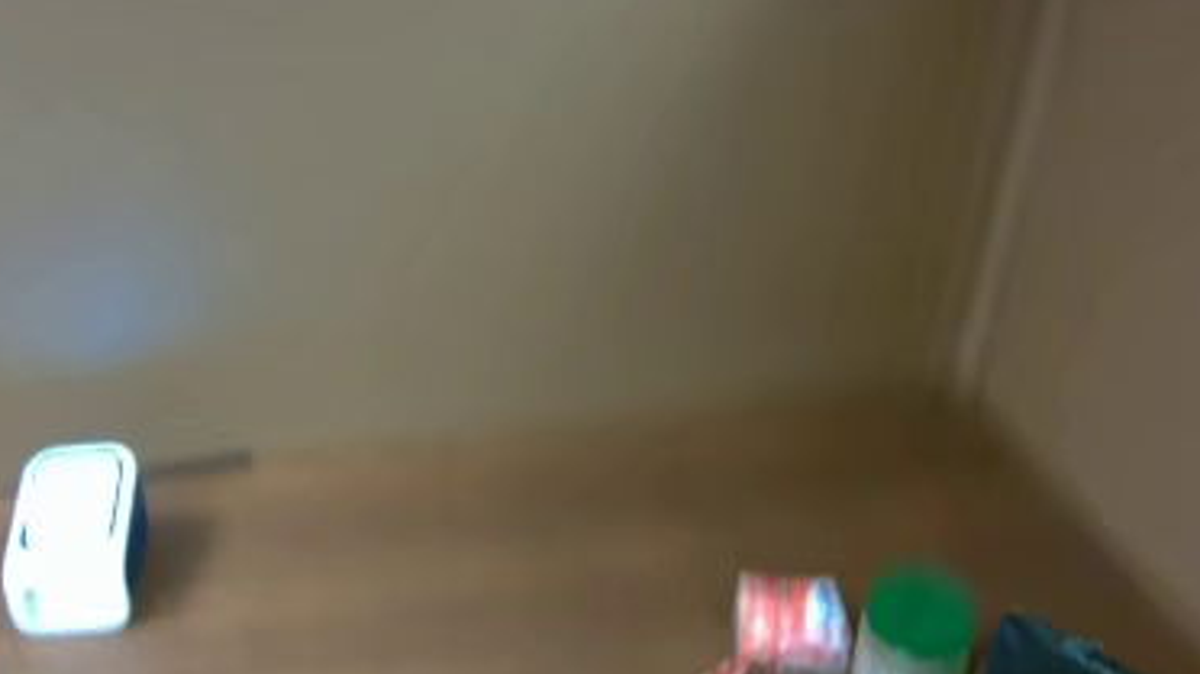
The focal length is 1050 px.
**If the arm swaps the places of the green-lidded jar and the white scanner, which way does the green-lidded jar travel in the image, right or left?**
Left.

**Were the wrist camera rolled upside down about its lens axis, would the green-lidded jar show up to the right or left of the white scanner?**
Left.

